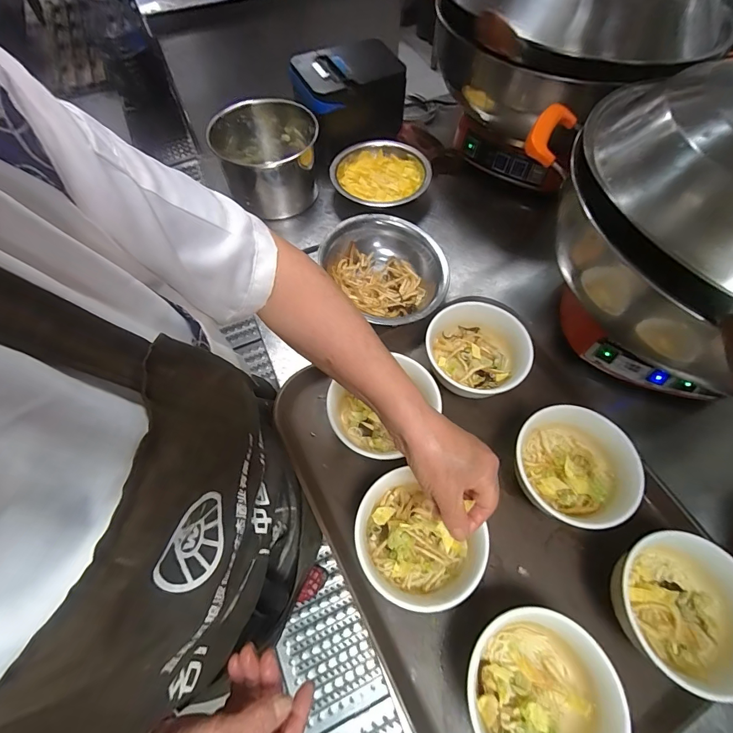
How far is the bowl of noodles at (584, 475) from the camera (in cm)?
43.9
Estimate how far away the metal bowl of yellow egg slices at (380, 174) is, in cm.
70.3
